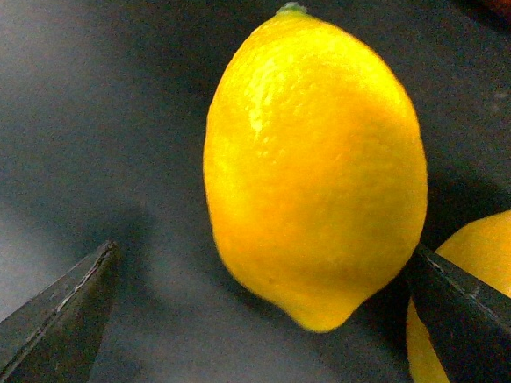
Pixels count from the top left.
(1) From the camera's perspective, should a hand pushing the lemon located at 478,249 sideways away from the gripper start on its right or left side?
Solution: left
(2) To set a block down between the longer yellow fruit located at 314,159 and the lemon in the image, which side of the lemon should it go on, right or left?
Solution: left
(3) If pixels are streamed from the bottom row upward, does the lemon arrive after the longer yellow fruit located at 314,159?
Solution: no
